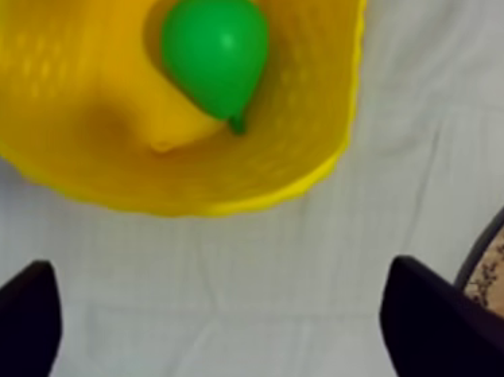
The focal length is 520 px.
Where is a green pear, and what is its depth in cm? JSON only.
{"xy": [216, 50], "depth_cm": 29.7}
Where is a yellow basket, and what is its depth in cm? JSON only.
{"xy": [46, 127], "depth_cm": 29.4}
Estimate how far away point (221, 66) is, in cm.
30.1
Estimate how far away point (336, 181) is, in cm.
37.6
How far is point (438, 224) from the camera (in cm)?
38.6
